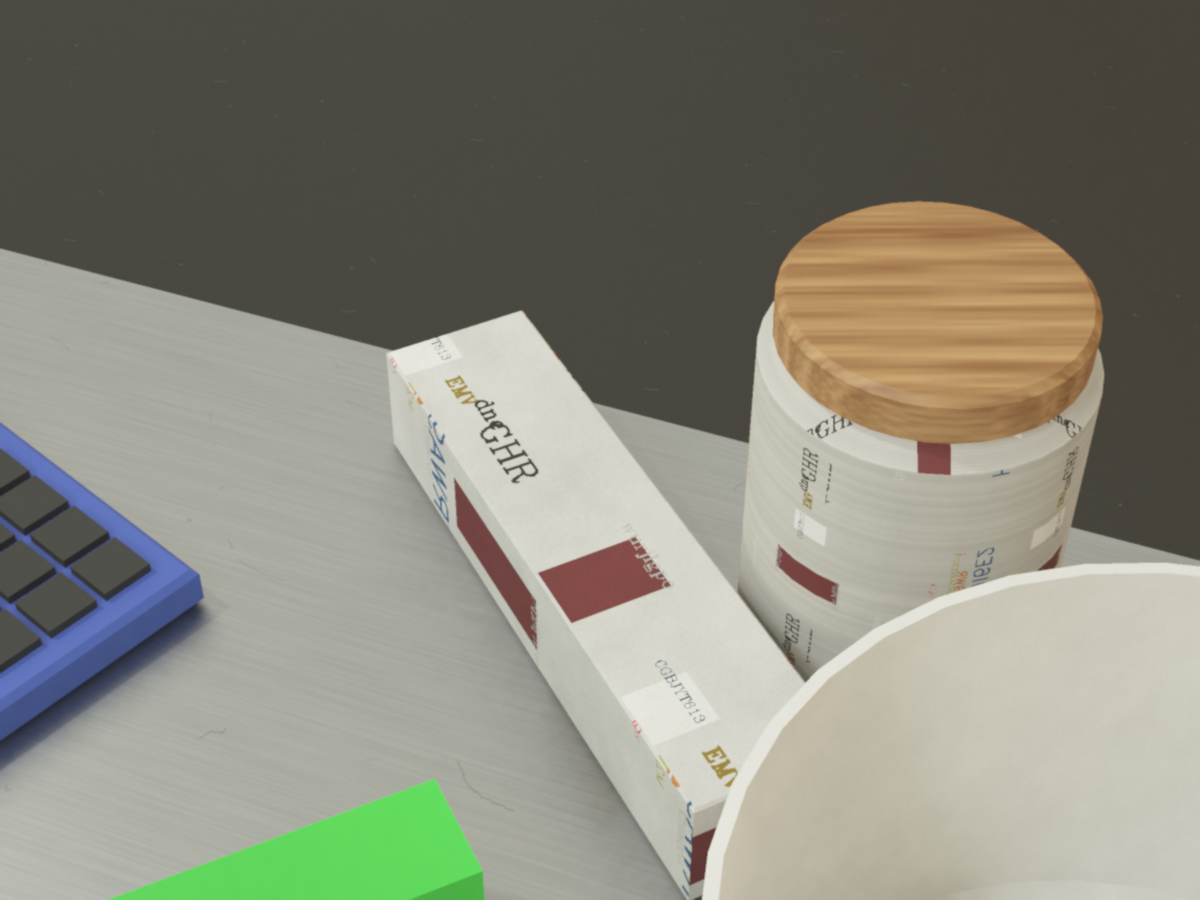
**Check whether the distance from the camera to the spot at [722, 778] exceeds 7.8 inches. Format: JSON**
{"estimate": true}

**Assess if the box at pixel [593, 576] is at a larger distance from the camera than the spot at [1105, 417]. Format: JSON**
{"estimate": false}

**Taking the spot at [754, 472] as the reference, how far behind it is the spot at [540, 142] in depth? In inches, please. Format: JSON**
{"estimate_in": 70}

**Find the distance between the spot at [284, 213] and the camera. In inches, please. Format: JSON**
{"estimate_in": 87}

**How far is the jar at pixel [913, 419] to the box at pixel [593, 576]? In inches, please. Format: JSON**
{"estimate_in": 4}

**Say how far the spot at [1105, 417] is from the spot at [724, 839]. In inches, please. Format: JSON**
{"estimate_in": 65}

